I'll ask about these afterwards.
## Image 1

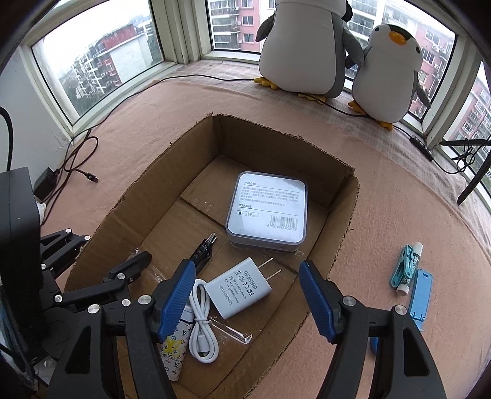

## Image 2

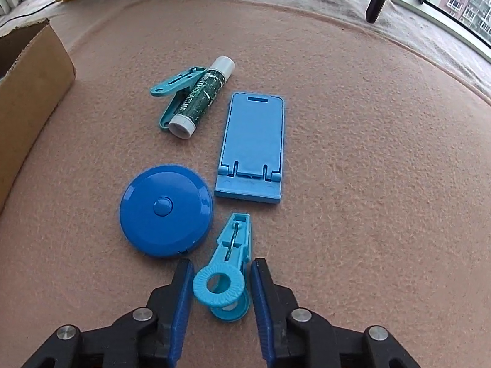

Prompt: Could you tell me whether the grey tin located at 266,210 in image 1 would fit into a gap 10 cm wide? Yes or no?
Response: yes

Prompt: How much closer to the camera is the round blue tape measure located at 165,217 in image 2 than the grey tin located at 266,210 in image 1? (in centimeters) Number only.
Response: 4.1

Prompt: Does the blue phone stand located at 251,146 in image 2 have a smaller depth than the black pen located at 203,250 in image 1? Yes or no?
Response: yes

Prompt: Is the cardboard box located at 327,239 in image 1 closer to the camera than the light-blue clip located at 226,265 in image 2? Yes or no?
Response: no

